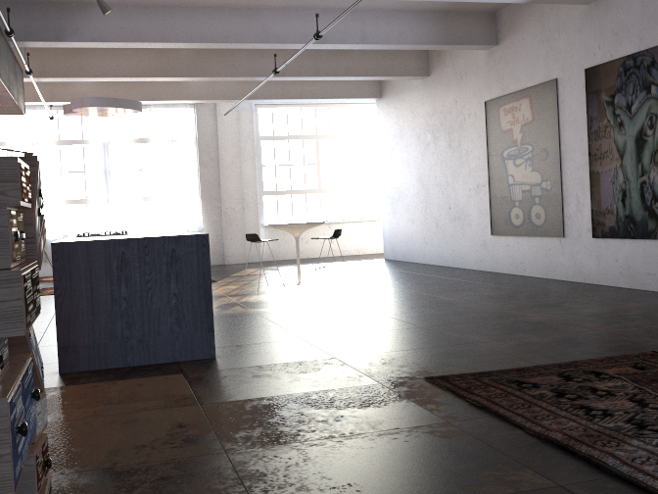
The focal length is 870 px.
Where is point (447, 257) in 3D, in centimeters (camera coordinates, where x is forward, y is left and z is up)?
(1545, -213, -18)

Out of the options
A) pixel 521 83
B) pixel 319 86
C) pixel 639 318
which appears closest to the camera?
pixel 639 318

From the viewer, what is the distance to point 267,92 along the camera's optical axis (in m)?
17.9

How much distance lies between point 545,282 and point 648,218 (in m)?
2.05

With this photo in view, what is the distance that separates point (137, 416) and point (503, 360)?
2469 mm

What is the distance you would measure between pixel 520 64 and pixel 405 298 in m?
4.20

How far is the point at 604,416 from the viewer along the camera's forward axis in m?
4.14

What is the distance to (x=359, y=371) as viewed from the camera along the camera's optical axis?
5812mm

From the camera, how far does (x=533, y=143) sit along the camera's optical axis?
475 inches

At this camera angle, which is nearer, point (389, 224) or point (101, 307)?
point (101, 307)

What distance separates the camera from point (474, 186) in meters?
14.1

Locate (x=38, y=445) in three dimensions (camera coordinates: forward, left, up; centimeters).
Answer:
(262, 85, -58)

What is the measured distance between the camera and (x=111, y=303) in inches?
259

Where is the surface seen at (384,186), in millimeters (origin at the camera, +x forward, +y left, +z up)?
(18728, -1201, 1306)

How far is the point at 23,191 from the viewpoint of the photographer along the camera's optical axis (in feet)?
7.15

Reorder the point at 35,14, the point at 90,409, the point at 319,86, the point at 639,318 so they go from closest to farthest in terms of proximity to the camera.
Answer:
1. the point at 90,409
2. the point at 639,318
3. the point at 35,14
4. the point at 319,86

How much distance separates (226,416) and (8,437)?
2838 mm

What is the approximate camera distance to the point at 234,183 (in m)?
20.4

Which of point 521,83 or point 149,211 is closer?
point 521,83

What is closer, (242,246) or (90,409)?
(90,409)

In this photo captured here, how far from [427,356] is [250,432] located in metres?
2.19

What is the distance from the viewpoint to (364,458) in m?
3.77

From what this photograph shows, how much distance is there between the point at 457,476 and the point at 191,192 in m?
17.3
